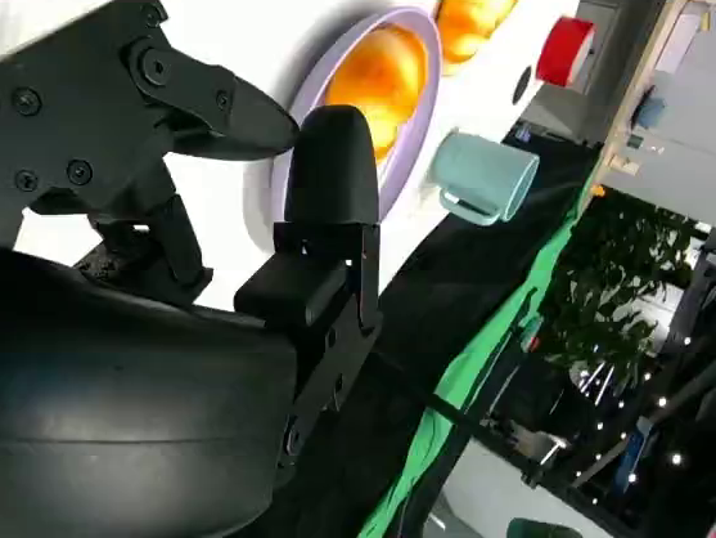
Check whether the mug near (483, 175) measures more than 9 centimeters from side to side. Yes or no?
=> yes
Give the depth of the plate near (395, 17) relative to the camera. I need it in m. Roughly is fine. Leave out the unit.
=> 0.32
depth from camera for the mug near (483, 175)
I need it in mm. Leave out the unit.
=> 531
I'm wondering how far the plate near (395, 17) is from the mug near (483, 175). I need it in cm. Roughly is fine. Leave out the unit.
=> 26
